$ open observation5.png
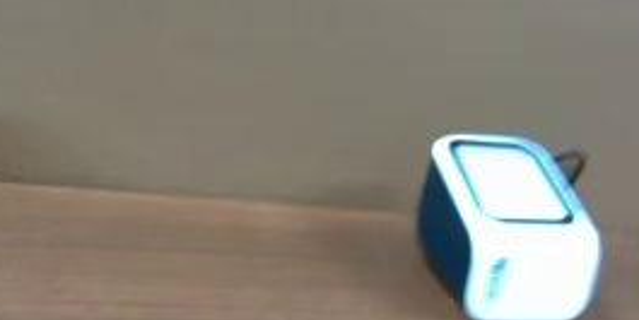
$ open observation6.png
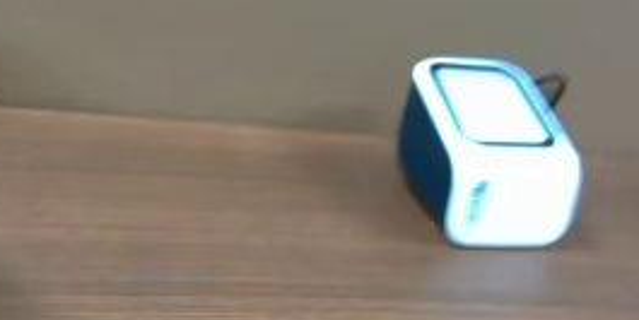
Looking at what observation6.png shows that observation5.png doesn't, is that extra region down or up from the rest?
down
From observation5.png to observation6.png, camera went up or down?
down
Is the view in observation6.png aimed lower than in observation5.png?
yes
